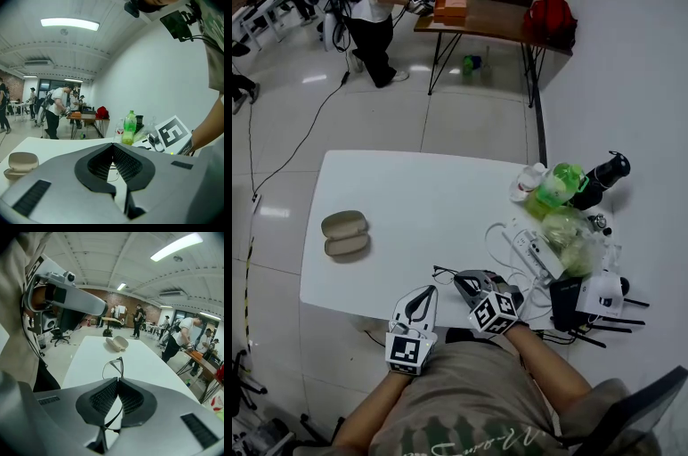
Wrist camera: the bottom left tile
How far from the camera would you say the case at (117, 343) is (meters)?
0.54 meters

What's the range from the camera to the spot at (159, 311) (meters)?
4.48 meters

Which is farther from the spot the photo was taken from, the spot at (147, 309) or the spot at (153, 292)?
the spot at (147, 309)

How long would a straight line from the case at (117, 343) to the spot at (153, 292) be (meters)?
4.50 meters

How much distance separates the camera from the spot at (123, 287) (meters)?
3.47 meters

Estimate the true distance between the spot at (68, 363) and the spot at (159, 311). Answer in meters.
6.67 meters

